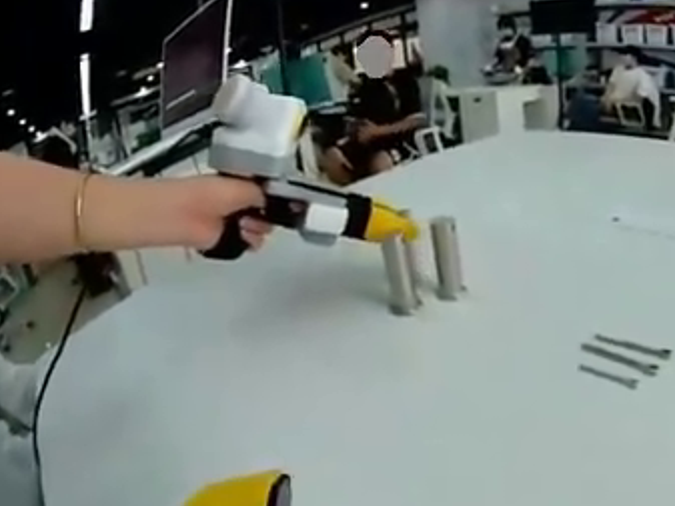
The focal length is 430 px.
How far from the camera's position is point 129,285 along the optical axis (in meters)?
1.925

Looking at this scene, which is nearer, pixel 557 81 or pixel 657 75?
pixel 557 81

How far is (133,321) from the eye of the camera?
465 mm

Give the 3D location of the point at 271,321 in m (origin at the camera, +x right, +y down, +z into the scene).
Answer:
(-0.061, 0.058, 0.375)

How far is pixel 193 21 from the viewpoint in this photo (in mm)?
762

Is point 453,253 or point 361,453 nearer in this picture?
point 361,453

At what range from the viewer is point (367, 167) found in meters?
2.387

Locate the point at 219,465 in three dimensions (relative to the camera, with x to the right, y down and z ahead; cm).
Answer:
(-8.0, 12.1, 22.9)

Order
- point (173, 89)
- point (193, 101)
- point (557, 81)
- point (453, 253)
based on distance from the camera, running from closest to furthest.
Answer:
1. point (453, 253)
2. point (193, 101)
3. point (173, 89)
4. point (557, 81)

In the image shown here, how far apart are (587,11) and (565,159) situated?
3.480m

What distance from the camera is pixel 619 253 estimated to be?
0.329m

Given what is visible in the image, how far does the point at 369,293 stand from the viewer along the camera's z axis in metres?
0.377

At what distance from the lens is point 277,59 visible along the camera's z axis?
6.180 feet

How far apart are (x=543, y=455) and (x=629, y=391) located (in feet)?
0.224

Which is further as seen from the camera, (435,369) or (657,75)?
(657,75)

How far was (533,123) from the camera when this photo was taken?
11.696ft

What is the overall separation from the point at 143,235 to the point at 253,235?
9.2cm

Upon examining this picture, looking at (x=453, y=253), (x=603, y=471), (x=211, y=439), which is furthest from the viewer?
(x=453, y=253)

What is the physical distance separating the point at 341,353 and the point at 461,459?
13.2cm

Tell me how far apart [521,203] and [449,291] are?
0.809 feet

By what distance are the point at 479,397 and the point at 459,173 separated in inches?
21.64

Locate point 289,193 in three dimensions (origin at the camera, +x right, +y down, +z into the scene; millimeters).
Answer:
(-38, -45, 319)

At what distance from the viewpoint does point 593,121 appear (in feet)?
11.451
